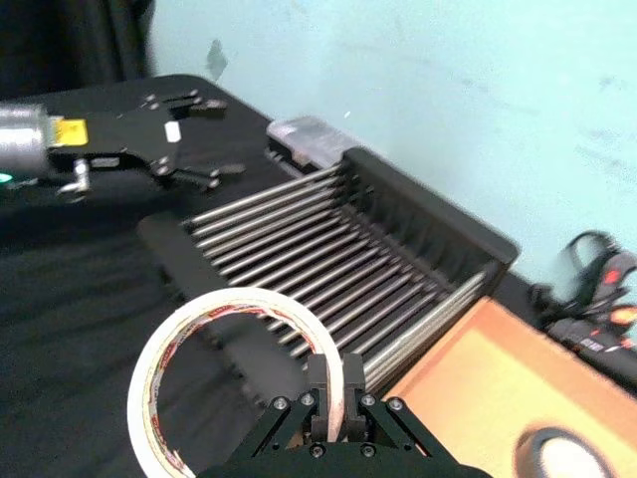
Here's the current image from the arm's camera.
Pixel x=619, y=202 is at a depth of 14 inches.
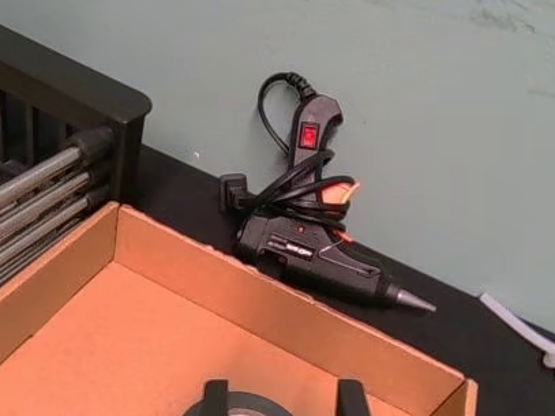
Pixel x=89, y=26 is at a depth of 15 inches.
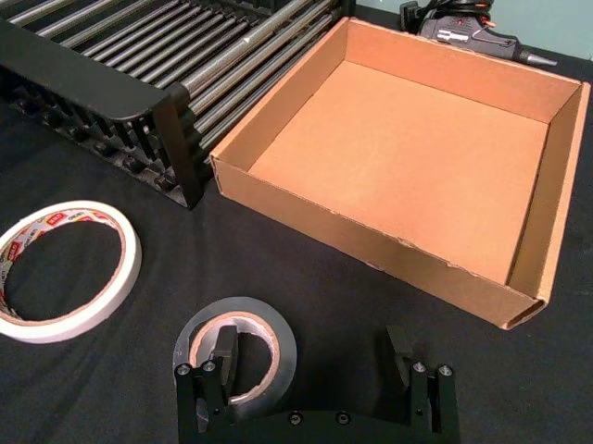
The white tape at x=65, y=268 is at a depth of 9 inches.
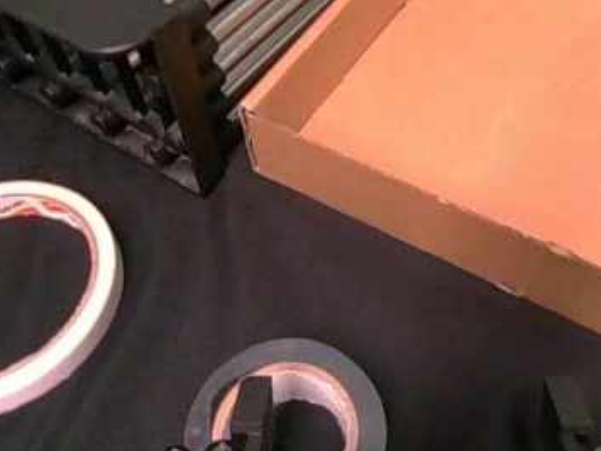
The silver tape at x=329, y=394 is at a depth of 9 inches.
